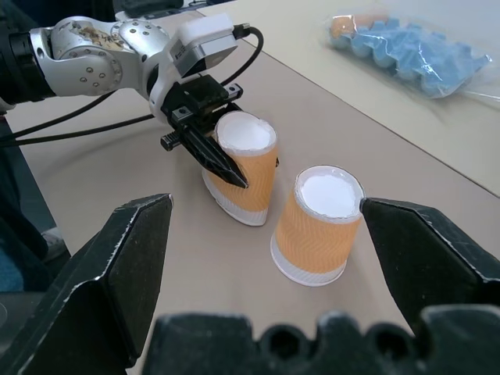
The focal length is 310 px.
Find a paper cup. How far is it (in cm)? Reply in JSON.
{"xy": [313, 237], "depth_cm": 22.9}
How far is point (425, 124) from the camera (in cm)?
41.1
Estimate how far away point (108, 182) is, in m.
0.318
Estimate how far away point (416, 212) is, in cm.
7.5
